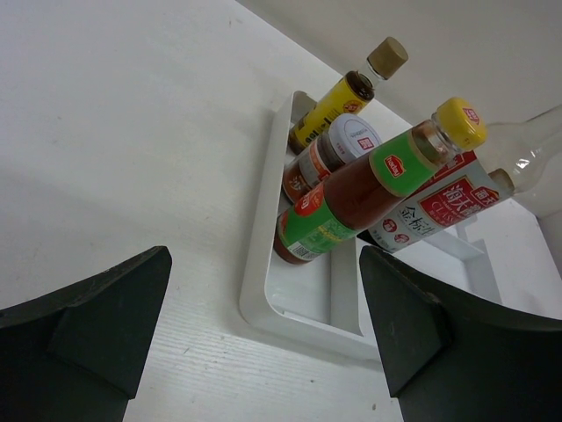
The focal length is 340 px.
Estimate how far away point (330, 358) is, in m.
0.30
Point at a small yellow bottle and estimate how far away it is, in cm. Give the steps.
Location: (352, 92)
Edges: (293, 151), (401, 45)
Size in the image = √((401 − 293)² + (151 − 45)²) = 151 px
Actual size ≈ 15.1 cm
Depth = focal length × actual size ÷ size in the image = 340 × 15.1 ÷ 151 = 34.0 cm
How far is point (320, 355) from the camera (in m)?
0.30
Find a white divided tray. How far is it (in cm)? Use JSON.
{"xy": [313, 303], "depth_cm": 32.0}
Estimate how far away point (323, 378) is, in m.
0.29
